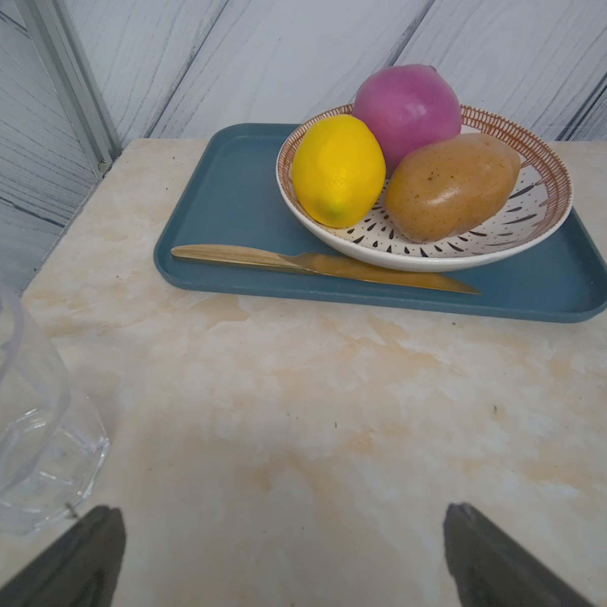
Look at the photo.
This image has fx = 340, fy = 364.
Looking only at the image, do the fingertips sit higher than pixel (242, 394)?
no
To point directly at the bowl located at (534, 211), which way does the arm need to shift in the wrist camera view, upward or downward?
up
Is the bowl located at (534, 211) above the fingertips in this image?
yes
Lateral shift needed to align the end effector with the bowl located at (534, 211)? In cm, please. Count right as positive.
17.2
